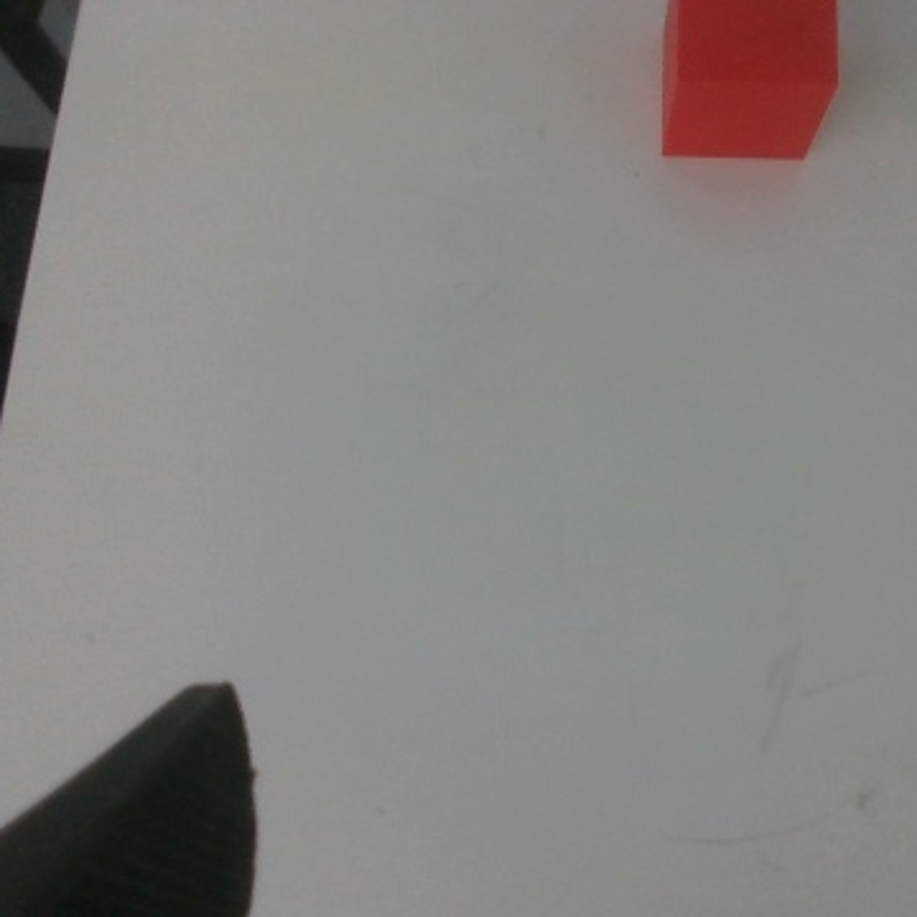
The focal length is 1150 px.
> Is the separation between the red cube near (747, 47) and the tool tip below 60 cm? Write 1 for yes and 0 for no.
1
